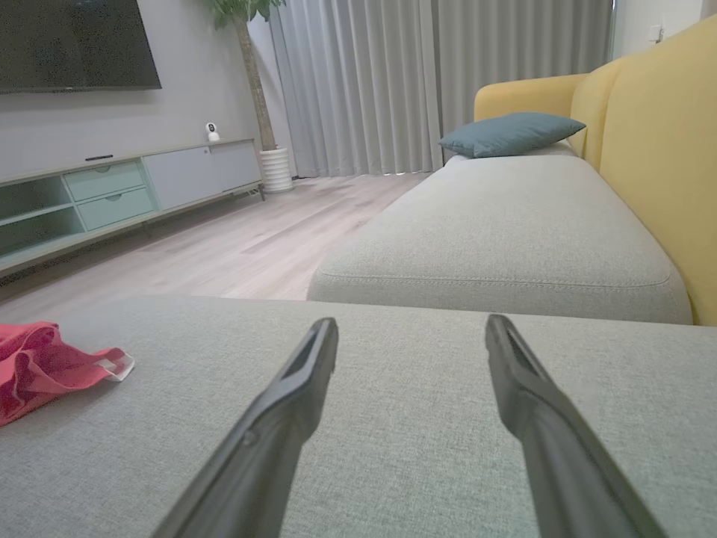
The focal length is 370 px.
Input: From where this photo was taken, how far away is the spot at <252, 201>?
Output: 331 centimetres.
Input: When you look at this picture and think about how far things are from the camera, which would you say is nearer, the dark TV @ <39, 45> or the spot at <583, 104>?
Output: The spot at <583, 104>.
Input: What is the depth value of the spot at <431, 240>?
Output: 58 centimetres.
